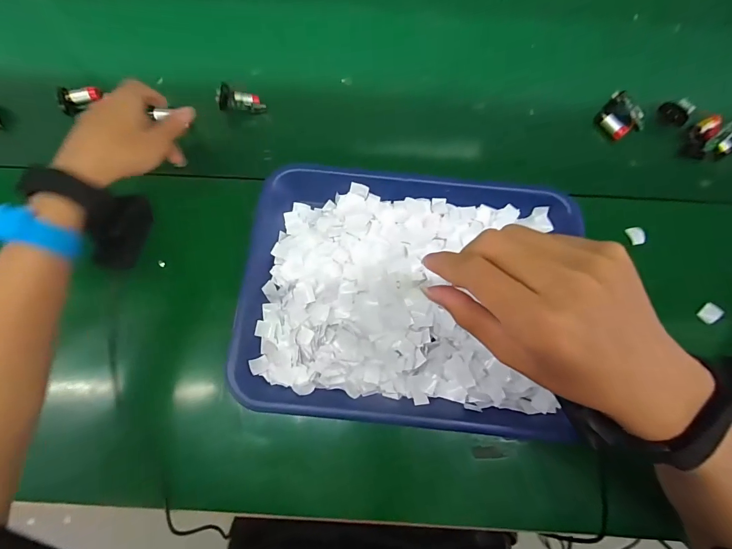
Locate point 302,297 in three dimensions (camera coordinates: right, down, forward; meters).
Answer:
(-0.064, 0.023, 0.363)

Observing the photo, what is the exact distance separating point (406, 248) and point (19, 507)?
16.05 inches

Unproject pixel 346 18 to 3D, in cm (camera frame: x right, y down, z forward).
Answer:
(-3.7, -48.7, 69.2)

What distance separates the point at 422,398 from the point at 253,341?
0.171m

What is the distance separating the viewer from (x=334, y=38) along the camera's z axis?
708mm

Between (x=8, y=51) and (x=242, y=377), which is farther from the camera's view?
(x=8, y=51)

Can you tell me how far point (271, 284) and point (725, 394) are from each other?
341 millimetres

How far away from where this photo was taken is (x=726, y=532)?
0.262 m

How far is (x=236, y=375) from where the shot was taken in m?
0.335

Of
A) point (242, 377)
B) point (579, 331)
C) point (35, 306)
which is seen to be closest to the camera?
point (579, 331)

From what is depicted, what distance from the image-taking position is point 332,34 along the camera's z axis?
70.6 cm

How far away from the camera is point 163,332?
0.462 m

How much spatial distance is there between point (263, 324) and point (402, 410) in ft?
0.514

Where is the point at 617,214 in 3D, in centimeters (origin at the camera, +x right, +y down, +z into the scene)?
(37.1, -8.9, 53.9)

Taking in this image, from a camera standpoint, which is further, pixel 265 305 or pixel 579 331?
pixel 265 305

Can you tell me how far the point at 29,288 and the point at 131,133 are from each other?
15.7cm

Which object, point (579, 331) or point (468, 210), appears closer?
point (579, 331)

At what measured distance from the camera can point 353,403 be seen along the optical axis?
33.5 centimetres

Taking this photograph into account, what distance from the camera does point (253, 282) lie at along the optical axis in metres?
0.363

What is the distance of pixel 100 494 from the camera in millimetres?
360

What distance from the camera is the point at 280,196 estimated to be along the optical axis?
1.279 feet

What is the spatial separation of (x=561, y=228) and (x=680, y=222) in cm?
20.1

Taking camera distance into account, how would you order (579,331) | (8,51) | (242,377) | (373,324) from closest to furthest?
(579,331)
(242,377)
(373,324)
(8,51)
